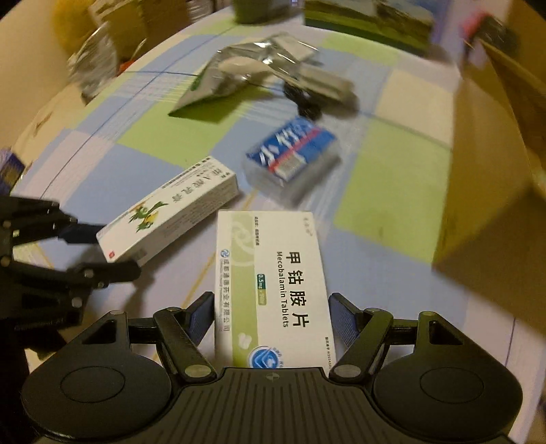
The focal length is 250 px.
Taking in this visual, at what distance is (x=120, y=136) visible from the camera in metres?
0.280

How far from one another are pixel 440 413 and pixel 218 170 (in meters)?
0.210

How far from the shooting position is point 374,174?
0.230 meters

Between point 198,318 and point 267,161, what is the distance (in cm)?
13.8

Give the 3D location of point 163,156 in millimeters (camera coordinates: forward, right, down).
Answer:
(254, -119, -88)

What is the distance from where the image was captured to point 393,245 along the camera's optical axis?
19.7cm

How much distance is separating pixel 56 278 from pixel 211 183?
0.136 metres

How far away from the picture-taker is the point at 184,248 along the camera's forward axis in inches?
8.05

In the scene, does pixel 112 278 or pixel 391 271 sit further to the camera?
pixel 391 271

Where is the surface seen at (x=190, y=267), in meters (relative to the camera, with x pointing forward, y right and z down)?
(0.196, -0.065, 0.024)

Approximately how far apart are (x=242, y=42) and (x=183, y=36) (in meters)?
0.179

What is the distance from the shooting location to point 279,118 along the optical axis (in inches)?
10.69

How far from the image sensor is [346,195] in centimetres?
22.1

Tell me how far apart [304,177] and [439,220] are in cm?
13.6

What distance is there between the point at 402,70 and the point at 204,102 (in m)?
0.329

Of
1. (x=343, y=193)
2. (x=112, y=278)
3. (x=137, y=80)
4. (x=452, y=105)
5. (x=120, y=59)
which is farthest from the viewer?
(x=120, y=59)

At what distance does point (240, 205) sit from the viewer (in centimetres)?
22.0

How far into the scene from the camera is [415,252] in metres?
0.193

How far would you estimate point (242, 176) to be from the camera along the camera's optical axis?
23.5 centimetres

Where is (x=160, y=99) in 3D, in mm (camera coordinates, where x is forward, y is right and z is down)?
(309, -161, -199)

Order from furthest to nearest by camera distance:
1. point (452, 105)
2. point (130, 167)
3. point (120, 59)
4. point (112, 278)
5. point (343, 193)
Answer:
point (120, 59), point (452, 105), point (130, 167), point (343, 193), point (112, 278)

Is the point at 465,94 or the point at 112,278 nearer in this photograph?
the point at 112,278

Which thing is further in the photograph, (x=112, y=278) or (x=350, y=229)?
(x=350, y=229)
